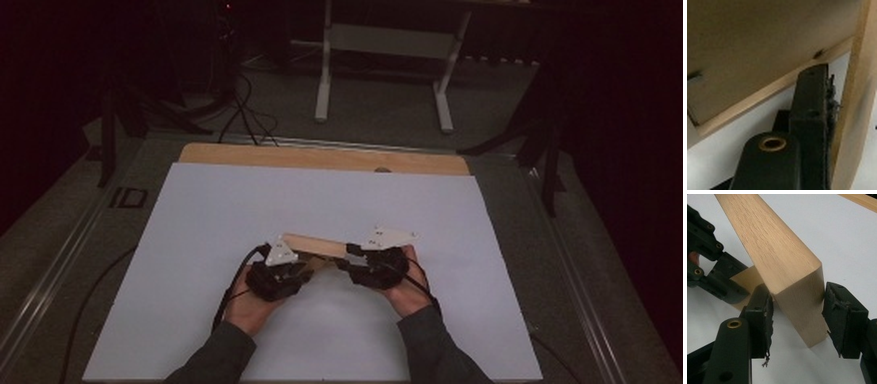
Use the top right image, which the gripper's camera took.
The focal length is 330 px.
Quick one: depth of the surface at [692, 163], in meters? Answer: 0.139 meters
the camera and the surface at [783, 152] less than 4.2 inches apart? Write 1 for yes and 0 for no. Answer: 1
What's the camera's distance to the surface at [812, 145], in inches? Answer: 2.9 inches
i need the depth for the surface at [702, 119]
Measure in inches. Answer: 5.5 inches
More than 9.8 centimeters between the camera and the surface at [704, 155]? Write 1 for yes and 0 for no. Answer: 1
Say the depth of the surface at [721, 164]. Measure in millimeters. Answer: 138 millimeters
